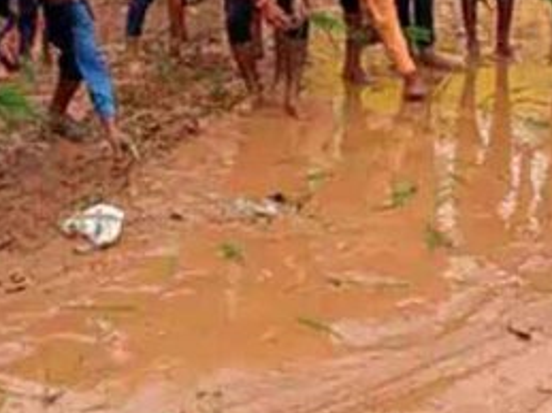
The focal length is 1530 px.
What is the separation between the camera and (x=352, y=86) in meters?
7.65

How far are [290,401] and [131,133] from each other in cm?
270

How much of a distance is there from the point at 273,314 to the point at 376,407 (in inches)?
28.8

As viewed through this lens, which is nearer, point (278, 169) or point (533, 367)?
point (533, 367)

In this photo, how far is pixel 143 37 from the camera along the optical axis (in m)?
8.67

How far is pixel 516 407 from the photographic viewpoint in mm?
4171

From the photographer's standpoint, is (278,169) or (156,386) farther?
(278,169)

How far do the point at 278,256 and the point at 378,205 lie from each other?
2.35ft

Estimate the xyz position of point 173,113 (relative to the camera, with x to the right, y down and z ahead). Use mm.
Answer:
(-474, -429, 7062)

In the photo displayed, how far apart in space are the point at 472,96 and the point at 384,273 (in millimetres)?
2622

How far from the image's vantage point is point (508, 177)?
627cm

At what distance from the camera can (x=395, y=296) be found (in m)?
4.94

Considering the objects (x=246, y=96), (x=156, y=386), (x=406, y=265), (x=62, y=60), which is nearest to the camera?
(x=156, y=386)

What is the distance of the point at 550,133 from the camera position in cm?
689

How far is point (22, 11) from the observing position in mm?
5848

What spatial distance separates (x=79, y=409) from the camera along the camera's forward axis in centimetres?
411

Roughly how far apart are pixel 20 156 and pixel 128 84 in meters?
1.34

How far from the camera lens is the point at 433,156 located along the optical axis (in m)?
6.55

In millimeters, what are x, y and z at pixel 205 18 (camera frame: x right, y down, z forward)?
(-428, -1148, 9288)

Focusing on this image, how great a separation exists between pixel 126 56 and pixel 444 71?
1.68 meters

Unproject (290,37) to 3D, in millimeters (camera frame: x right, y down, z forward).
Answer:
(68, -780, 7037)

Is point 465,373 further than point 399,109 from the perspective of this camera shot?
No

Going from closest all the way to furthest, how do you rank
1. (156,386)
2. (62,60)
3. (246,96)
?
(156,386) → (62,60) → (246,96)
